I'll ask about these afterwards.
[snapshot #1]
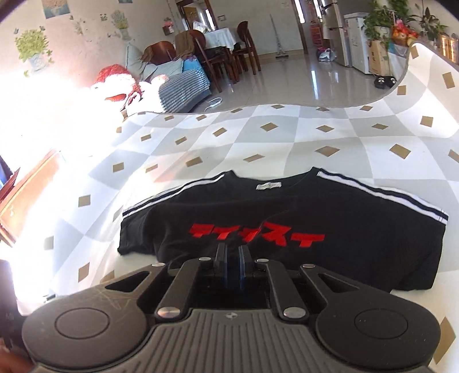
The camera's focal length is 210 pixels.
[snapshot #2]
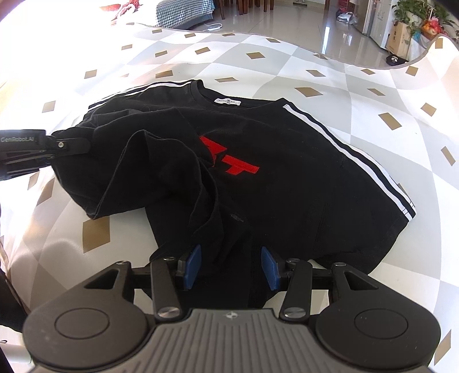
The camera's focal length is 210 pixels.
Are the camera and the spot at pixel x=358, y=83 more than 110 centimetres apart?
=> No.
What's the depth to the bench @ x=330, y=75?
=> 46.0 centimetres.
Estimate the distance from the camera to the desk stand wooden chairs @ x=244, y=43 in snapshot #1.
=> 239.4 centimetres.
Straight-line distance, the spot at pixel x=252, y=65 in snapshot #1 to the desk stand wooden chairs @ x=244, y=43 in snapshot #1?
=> 36.3 centimetres.
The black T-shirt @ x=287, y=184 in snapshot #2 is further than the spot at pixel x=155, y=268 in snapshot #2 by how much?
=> 13.8 centimetres.
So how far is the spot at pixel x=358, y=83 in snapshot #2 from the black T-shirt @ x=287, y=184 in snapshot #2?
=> 46.7 centimetres.
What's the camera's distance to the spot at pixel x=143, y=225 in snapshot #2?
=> 21.6 centimetres.
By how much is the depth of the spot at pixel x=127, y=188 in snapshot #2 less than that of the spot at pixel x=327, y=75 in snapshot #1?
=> 193.8 centimetres.
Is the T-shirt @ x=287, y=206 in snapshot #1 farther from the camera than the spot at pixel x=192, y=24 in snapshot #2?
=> No.
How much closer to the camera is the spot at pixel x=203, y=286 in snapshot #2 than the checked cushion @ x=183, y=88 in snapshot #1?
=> 151.5 centimetres.
